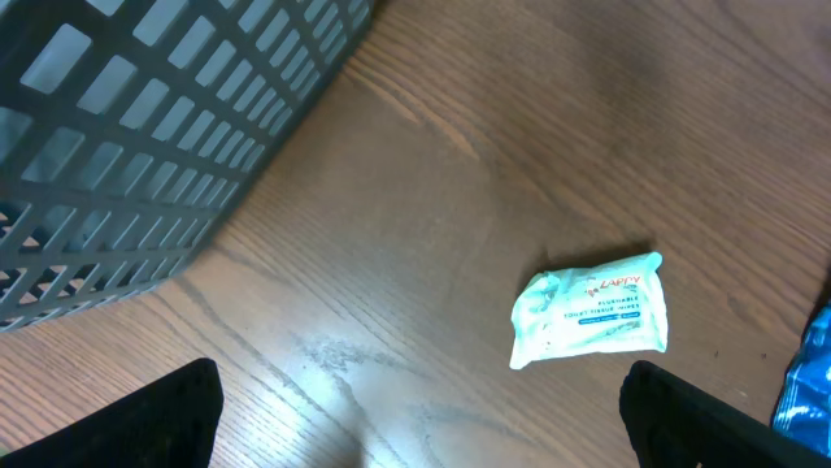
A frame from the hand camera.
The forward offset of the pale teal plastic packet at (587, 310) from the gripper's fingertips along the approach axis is 8.1 inches.
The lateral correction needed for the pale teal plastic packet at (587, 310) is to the right.
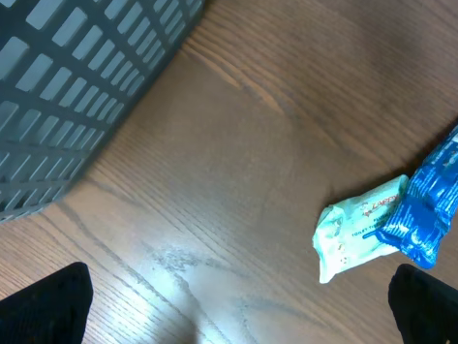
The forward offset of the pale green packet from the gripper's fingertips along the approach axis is 8.1 inches.
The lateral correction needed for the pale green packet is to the right.
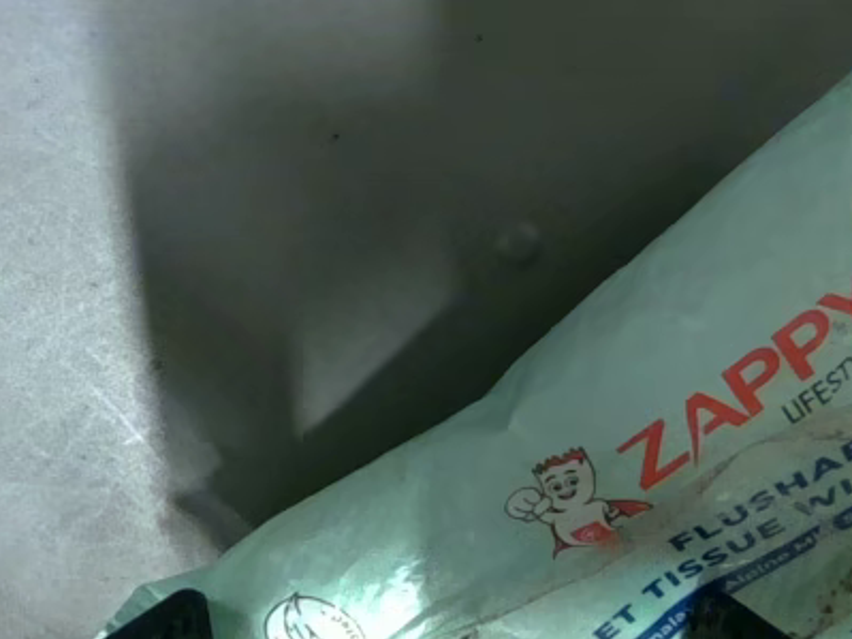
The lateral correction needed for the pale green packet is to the right.
